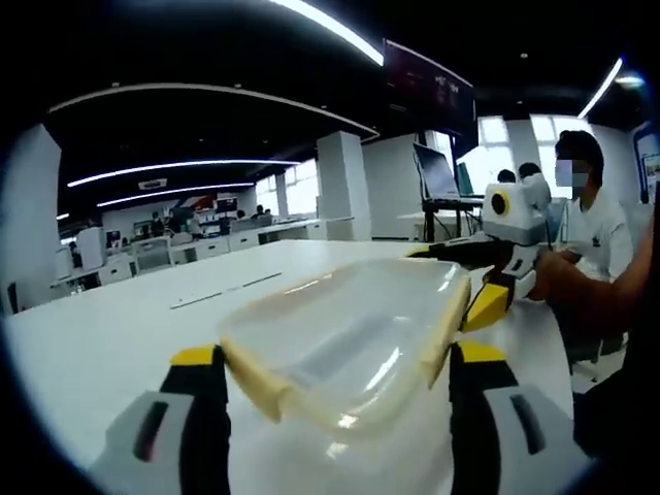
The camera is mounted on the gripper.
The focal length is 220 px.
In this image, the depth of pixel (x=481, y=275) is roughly 13.4 inches.
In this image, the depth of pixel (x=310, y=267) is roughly 22.5 inches.
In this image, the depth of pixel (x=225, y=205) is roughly 185.3 inches.
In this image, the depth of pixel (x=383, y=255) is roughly 24.6 inches.
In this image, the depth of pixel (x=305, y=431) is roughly 4.3 inches.
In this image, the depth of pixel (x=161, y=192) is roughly 177.6 inches.
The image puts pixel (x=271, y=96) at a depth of 96.5 inches.
